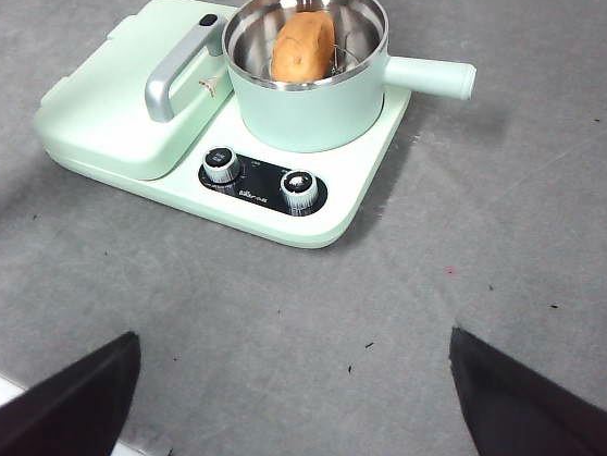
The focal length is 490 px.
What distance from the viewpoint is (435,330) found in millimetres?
430

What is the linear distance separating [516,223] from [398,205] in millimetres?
113

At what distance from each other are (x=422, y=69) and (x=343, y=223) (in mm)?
157

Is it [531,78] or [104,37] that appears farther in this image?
[104,37]

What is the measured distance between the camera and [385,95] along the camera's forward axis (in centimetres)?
52.1

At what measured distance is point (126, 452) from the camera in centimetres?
39.8

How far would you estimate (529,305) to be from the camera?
435 mm

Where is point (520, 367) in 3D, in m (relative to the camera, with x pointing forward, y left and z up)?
(0.102, -0.044, -0.029)

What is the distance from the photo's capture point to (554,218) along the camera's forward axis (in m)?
0.483

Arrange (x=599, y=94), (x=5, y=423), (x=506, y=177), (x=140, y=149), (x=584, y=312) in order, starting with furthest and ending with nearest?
(x=599, y=94) > (x=506, y=177) > (x=140, y=149) > (x=584, y=312) > (x=5, y=423)

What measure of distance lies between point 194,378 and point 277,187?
18.7cm

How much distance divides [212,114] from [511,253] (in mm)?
332

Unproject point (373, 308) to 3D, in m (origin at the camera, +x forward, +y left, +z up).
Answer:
(0.447, -0.064, -0.073)

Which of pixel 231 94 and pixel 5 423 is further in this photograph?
pixel 231 94

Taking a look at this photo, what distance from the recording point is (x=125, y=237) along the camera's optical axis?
20.49 inches

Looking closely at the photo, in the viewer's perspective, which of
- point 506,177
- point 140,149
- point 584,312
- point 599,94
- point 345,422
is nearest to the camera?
point 345,422

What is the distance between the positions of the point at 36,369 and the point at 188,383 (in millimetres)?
146

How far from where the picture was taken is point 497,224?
0.485 meters

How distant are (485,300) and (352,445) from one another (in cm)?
17.2

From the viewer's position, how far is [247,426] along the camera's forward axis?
40.0cm

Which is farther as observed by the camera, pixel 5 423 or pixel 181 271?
pixel 181 271

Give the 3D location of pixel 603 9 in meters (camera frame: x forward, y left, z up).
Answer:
(0.656, -0.396, 0.290)

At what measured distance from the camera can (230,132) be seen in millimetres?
515
